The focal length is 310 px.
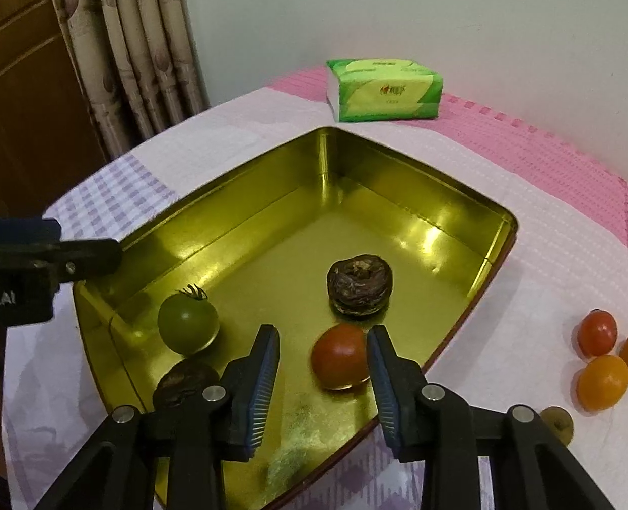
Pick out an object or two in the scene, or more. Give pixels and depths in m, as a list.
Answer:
- green tomato [188,322]: 0.155 m
- gold metal tray [425,168]: 0.198 m
- green tissue pack [385,95]: 0.324 m
- red tomato [342,355]: 0.140 m
- dark brown wrinkled fruit [359,284]: 0.170 m

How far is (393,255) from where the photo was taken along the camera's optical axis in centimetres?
20.8

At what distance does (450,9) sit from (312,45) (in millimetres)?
316

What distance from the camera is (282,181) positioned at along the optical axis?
24.7cm

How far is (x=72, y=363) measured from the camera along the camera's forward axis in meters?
0.167

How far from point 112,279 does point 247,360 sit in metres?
0.146

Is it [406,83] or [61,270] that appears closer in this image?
[61,270]

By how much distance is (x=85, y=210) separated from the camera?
11.46 inches

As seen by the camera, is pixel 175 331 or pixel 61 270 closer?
pixel 61 270

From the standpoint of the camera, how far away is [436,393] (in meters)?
0.068

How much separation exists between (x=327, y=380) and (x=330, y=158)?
18.7 cm

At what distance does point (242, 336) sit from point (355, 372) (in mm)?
73

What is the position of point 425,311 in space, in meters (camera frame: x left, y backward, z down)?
(-0.068, -0.178, 0.035)

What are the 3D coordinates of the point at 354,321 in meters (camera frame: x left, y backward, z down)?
(-0.024, -0.179, 0.039)

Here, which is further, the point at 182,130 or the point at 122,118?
the point at 122,118

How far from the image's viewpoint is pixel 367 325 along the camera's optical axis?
17.6 cm

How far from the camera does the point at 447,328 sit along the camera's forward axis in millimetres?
169

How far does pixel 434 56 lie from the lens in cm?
38.4
